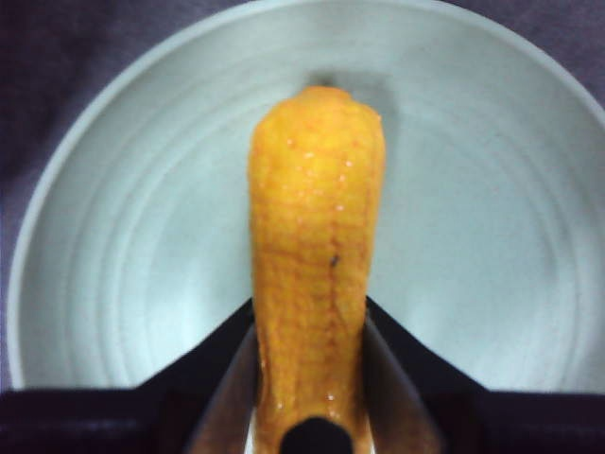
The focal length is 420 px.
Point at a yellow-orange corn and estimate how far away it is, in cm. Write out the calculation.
Location: (316, 165)
Endpoints: (253, 270), (368, 270)
Apparent size = 368 - 253 = 115 px
True size ~ 3.0 cm
Depth = focal length * true size / apparent size = 420 * 3.0 / 115 = 11.0 cm
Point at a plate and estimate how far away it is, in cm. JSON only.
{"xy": [130, 267], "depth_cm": 14.0}
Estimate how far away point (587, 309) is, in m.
0.15
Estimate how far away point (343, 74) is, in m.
0.13
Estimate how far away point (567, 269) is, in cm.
14.9
